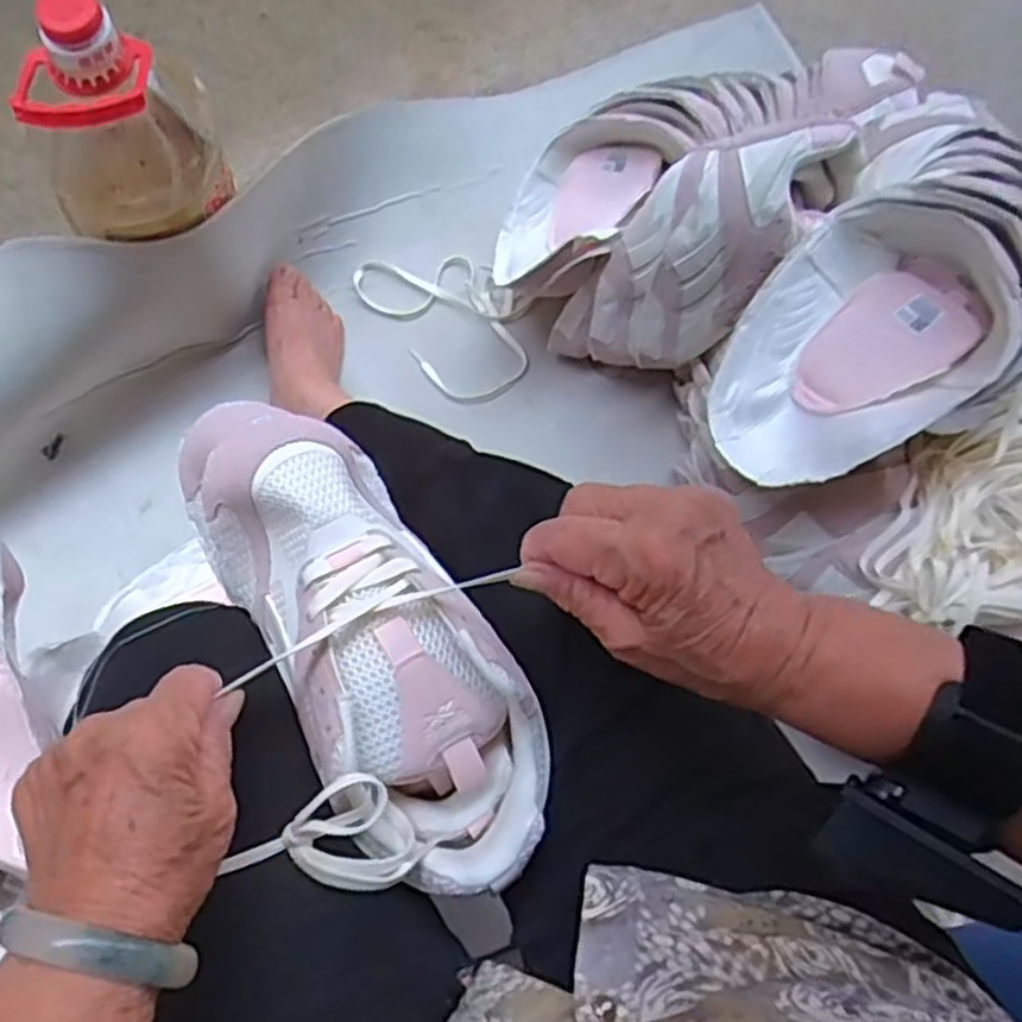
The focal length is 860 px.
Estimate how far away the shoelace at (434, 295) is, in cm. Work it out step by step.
Edge pixels: (368, 260), (490, 400)
Real span ≈ 18.9 cm
Span in the image = √((490 - 368)² + (400 - 260)²) = 186 px
Distance from the camera = focal length · real span / span in the image = 860 · 18.9 / 186 = 87.4 cm
